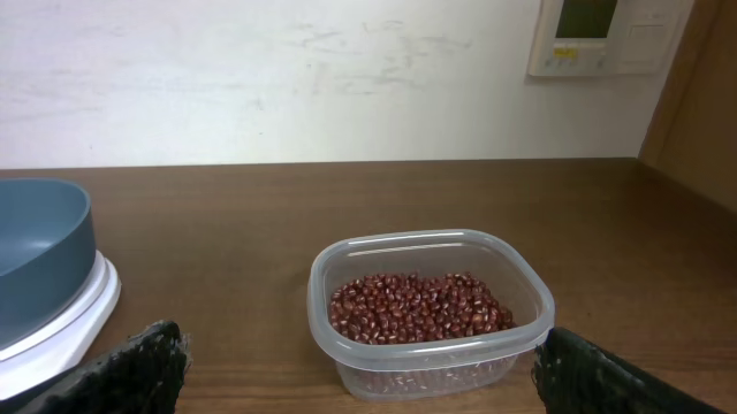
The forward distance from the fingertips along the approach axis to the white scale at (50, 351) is 124 millimeters.
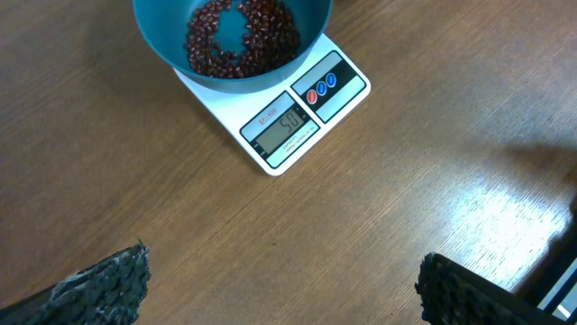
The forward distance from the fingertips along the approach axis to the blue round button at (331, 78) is 261 millimeters.
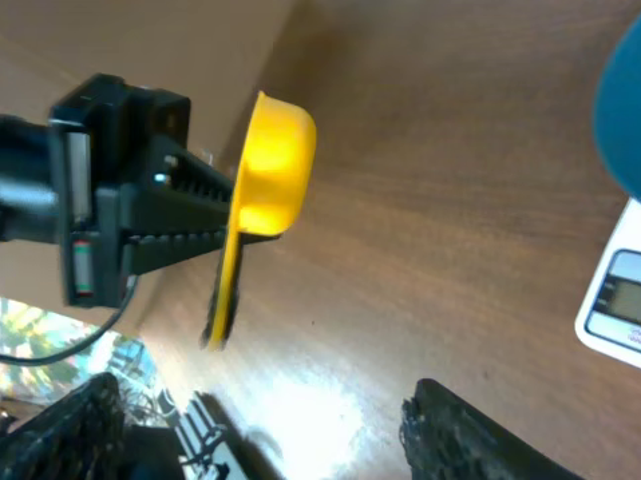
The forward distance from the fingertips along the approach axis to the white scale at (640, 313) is 136 millimeters.
